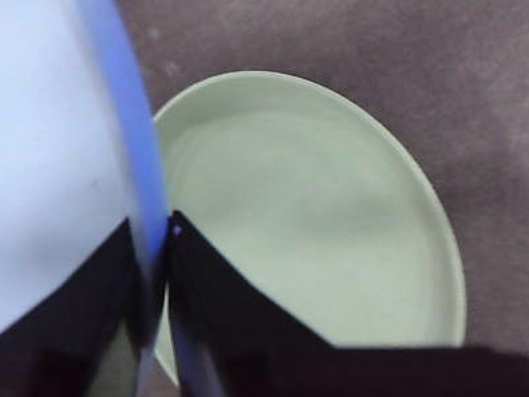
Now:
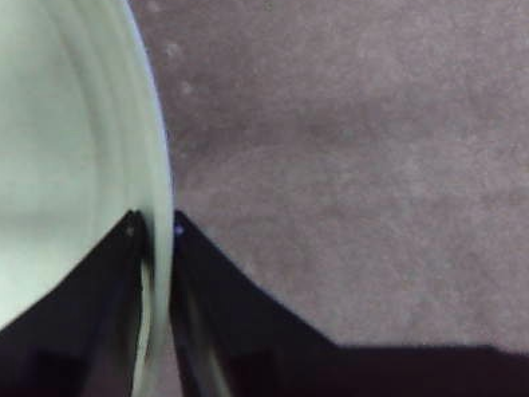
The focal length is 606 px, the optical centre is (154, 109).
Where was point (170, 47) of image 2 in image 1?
[169, 67]
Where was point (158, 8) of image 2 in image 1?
[158, 34]
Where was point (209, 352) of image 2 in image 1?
on the gripper
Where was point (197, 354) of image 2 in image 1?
on the gripper
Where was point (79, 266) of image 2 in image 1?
on the gripper
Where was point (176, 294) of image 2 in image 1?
on the gripper
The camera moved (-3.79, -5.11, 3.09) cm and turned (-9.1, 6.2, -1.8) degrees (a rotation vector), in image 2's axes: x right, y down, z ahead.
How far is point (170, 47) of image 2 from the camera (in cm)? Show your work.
Match in image 1: (169, 67)
Lens distortion: small
Without the rotation = (169, 67) rotated by (9.1, -6.2, 1.8) degrees = (106, -33)
Shift in y = -33 - 47 = -80 px
Pixels from centre = -33 - 109 = -142 px
Depth = (focal length * move down - pixels from centre * move ahead) / shift = (606 * (-5.11) - (-142) * 3.09) / (-80) = (-3096.66 - (-438.78)) / (-80) = -2657.88 / (-80) = 33.2 cm
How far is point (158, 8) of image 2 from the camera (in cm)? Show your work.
Match in image 1: (158, 34)
Lens distortion: small
Without the rotation = (158, 34) rotated by (9.1, -6.2, 1.8) degrees = (95, -68)
Shift in y = -68 - 8 = -76 px
Pixels from centre = -68 - 109 = -177 px
Depth = (focal length * move down - pixels from centre * move ahead) / shift = (606 * (-5.11) - (-177) * 3.09) / (-76) = (-3096.66 - (-546.93)) / (-76) = -2549.73 / (-76) = 33.5 cm
